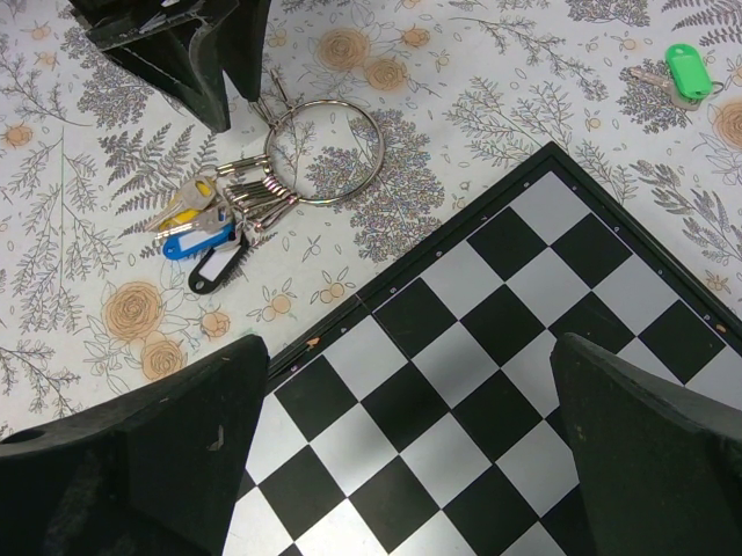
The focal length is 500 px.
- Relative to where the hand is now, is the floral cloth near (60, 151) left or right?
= left
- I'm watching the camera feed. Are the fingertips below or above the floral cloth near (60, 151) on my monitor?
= below
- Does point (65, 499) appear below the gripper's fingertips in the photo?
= yes
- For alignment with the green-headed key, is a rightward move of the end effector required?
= yes
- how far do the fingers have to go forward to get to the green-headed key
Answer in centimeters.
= 26.0
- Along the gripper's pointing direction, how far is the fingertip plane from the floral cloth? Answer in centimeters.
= 22.5
